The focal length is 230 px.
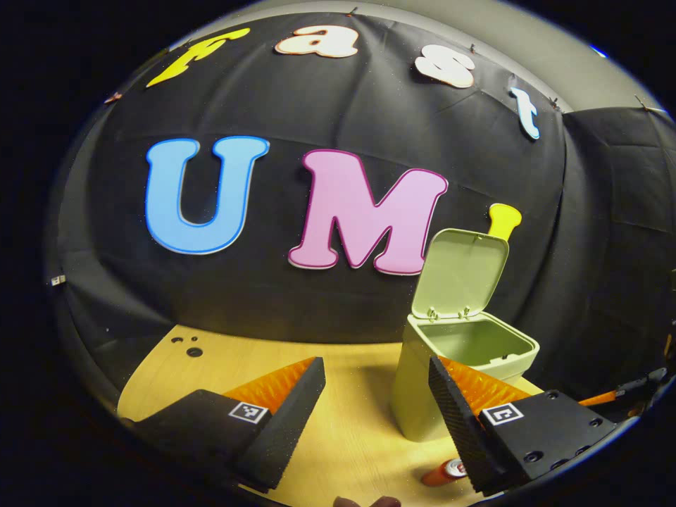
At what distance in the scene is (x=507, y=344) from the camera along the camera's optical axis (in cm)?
30.2

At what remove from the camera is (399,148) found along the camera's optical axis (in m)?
0.466

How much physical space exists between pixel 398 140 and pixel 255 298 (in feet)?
1.854

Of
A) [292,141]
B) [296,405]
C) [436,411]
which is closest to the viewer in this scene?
[296,405]

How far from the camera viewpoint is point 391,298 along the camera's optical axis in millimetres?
593

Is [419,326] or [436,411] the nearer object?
[436,411]

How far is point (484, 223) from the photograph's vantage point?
545mm

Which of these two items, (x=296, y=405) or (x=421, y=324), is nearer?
(x=296, y=405)

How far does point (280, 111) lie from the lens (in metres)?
0.408

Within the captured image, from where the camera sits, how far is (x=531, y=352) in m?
0.212

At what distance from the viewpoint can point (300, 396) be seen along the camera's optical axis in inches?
3.76

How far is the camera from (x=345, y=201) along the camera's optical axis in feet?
1.587

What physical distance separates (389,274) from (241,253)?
370mm

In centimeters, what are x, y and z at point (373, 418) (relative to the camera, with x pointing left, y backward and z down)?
(-5.7, -36.3, 41.0)

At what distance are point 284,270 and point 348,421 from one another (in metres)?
0.417

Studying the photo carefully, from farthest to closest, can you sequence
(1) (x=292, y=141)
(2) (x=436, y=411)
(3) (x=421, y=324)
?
(1) (x=292, y=141)
(3) (x=421, y=324)
(2) (x=436, y=411)

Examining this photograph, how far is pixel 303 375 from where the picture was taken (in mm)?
117

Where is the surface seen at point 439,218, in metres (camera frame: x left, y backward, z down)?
(-0.255, -0.523, -0.103)

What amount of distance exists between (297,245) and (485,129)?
65.9 centimetres

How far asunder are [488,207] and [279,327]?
725mm

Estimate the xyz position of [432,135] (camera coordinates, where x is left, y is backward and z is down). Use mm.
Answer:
(-226, -465, -347)

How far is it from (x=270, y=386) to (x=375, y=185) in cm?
47.7

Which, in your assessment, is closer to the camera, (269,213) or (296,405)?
(296,405)
